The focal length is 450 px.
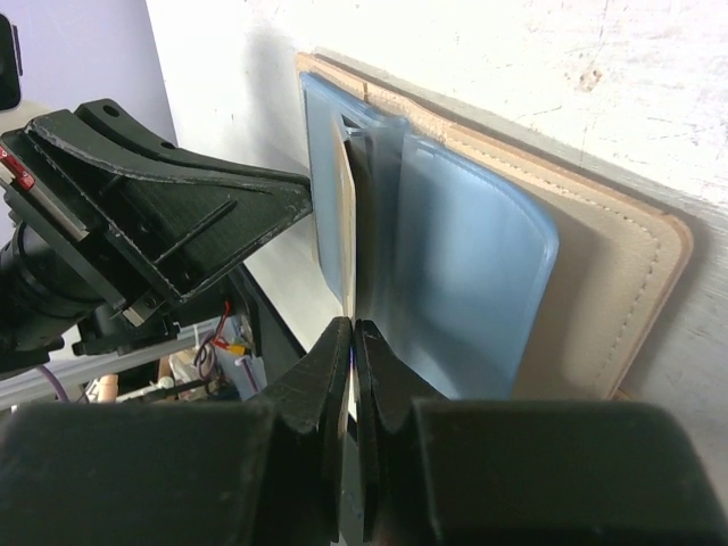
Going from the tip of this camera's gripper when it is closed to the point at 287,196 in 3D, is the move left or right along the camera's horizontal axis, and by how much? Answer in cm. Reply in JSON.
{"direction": "left", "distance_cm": 3.1}

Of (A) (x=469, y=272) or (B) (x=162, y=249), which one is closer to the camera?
(A) (x=469, y=272)

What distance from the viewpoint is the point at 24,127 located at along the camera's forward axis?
199 mm

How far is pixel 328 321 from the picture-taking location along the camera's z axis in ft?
0.84

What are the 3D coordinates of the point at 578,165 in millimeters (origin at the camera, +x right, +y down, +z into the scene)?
(44, -22, 91)

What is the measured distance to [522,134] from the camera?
10.1cm

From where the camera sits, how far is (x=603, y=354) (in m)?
0.09

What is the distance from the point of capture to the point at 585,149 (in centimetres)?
8.8

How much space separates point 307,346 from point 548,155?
9.37 inches

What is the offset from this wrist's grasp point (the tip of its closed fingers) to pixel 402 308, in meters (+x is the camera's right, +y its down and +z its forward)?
(0.018, -0.005, 0.013)

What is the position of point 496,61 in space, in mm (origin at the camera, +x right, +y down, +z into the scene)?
(31, -48, 102)

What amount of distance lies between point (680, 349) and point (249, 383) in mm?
588

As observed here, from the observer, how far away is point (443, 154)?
117 mm

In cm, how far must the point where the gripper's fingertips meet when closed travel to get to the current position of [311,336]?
15.1

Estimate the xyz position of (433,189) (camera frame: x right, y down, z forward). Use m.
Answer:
(0.020, -0.023, 0.125)

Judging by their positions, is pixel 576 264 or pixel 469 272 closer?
pixel 576 264

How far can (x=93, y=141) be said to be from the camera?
0.20 m

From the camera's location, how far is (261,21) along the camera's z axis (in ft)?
0.74

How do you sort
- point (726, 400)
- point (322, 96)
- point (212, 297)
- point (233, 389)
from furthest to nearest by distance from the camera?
1. point (233, 389)
2. point (212, 297)
3. point (322, 96)
4. point (726, 400)

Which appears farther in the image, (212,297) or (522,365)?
(212,297)

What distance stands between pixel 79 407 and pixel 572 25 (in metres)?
0.10

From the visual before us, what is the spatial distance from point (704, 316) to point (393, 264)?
0.315 ft

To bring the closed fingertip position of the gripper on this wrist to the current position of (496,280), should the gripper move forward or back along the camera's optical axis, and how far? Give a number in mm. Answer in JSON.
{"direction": "back", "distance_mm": 38}

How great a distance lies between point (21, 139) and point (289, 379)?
0.19 m

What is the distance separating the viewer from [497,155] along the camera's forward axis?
0.10 m

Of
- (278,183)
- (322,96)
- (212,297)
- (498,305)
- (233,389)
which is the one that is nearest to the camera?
(498,305)

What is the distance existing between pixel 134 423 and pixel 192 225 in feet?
0.62
